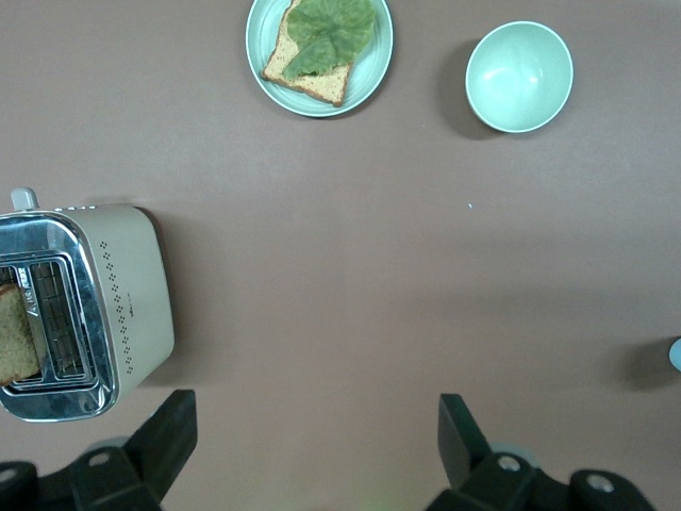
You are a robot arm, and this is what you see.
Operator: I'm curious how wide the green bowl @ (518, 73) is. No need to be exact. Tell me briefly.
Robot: About 133mm across.
